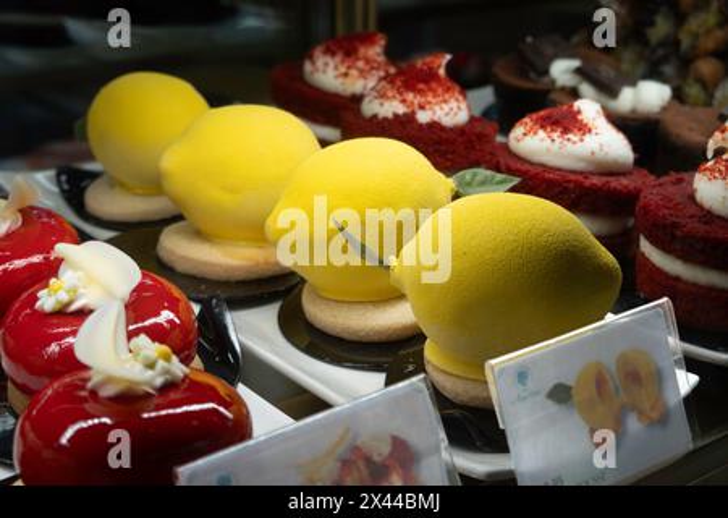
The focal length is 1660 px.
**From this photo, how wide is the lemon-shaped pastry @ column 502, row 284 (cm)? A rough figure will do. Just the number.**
6

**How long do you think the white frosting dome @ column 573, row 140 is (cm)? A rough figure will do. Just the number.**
5

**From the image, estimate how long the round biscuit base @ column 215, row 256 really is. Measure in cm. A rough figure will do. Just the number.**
5

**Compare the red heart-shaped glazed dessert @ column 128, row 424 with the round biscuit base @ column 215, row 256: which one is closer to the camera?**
red heart-shaped glazed dessert

